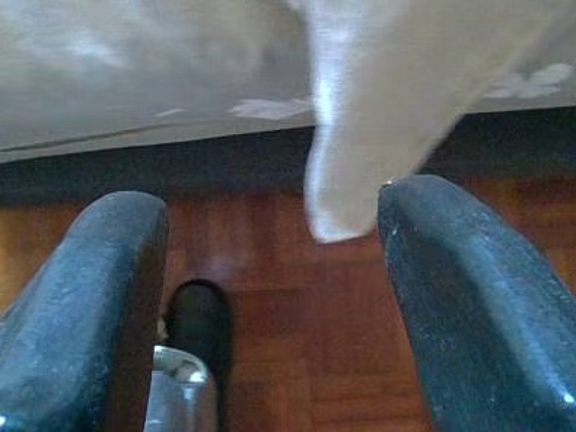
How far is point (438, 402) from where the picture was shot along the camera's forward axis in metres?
0.08

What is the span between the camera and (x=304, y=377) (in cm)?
69.1

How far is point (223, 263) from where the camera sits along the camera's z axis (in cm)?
68.3

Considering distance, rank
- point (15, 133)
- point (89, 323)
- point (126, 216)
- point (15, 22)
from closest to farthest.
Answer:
point (89, 323) → point (126, 216) → point (15, 22) → point (15, 133)

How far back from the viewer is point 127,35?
249 millimetres

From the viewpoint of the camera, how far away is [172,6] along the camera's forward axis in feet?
0.80

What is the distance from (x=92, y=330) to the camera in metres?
0.06

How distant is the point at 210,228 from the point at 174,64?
0.42 meters

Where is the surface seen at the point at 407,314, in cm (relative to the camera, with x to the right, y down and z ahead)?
(1.9, 1.5, 9.6)

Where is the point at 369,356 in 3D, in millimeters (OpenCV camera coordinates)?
(92, 159, 688)

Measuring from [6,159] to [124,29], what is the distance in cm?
17.2

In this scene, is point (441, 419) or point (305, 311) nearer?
point (441, 419)

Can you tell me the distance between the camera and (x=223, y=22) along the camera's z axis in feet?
0.82

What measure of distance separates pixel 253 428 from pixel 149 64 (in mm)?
531

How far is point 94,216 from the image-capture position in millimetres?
82

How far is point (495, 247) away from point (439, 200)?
16 mm

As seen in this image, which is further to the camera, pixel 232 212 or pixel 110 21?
pixel 232 212

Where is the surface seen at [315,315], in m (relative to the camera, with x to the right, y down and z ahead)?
(0.031, 0.112, 0.683)

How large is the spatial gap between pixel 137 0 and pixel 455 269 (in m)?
0.21

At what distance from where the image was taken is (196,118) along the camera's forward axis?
321mm

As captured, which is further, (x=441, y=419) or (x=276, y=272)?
(x=276, y=272)

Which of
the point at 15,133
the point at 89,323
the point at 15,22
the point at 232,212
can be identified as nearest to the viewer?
the point at 89,323

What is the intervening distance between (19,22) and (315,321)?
508 mm
